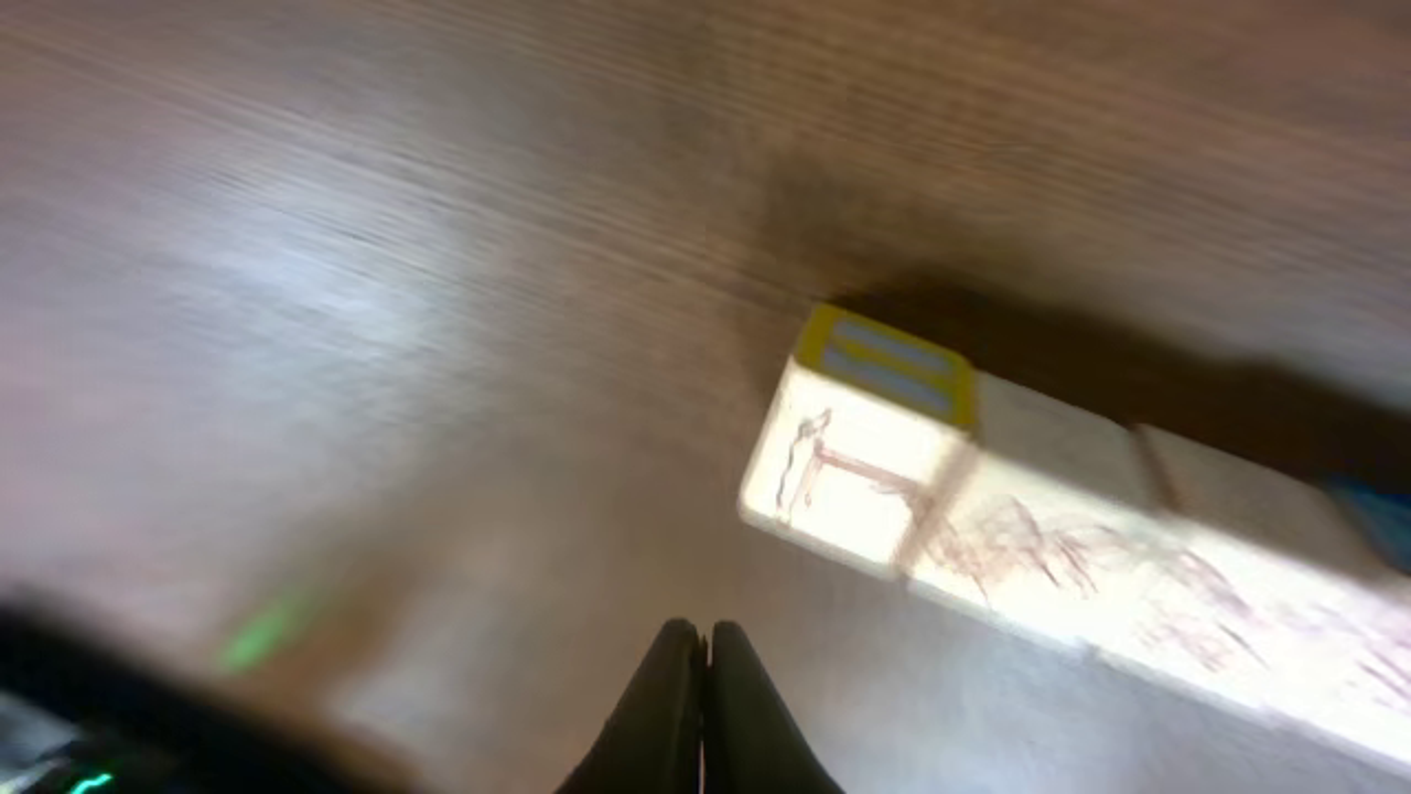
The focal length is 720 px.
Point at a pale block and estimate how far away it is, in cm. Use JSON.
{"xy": [1041, 541], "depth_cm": 10.7}
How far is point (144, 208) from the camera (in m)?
0.176
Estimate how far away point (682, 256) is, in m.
0.140
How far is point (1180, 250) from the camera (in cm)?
11.4
